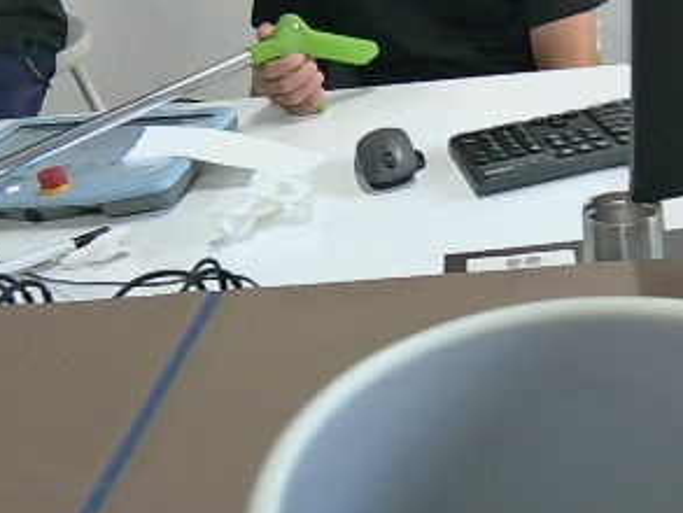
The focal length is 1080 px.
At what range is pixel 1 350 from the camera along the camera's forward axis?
746mm

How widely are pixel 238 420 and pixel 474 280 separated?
18.7 cm

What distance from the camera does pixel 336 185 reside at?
45.02 inches

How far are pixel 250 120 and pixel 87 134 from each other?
0.660ft

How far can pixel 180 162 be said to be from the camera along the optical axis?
3.896 feet

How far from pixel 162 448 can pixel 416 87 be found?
85.1 centimetres

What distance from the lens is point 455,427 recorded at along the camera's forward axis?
15.9 cm

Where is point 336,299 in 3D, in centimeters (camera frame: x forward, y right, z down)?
(72.3, -0.3, 2.9)

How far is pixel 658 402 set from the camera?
0.160 metres

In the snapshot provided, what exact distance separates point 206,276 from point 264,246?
166mm

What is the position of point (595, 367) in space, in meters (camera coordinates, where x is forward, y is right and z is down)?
(0.159, 0.038, 0.017)

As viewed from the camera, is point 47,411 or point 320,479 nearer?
point 320,479

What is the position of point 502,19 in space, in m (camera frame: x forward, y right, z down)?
(1.453, 0.217, -0.320)

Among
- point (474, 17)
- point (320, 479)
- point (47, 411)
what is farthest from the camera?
point (474, 17)

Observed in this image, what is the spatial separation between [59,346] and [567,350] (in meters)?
0.618

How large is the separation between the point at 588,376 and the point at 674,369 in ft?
0.043

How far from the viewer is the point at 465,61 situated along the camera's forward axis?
148.1 centimetres

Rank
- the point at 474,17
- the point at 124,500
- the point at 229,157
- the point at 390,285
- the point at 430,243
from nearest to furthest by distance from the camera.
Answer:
the point at 124,500, the point at 390,285, the point at 430,243, the point at 229,157, the point at 474,17

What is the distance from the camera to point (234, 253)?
103.8 centimetres

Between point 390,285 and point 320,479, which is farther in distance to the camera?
point 390,285

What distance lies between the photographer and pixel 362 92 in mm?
1390

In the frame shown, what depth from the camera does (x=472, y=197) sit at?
105.8 cm

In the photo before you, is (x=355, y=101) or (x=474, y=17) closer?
(x=355, y=101)
